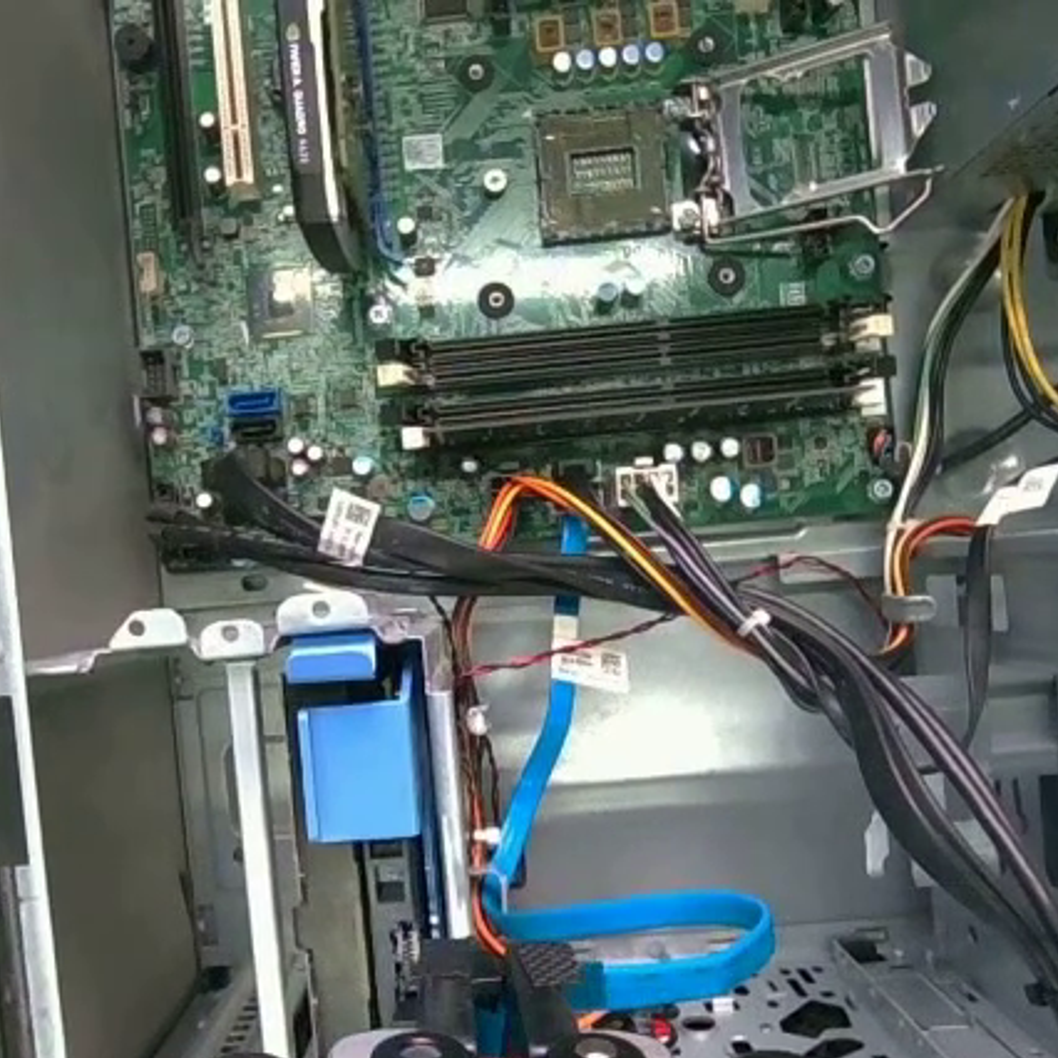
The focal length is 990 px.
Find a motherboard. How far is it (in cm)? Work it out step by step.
Position in the image: (445, 262)
Edges: (135, 266), (882, 266)
Apparent span = 882 - 135 = 747 px
Real span ≈ 24.4 cm
Distance from the camera = focal length × real span / apparent span = 990 × 24.4 / 747 = 32.3 cm
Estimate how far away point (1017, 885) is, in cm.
21.7
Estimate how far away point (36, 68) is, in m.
0.26
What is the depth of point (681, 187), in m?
0.32
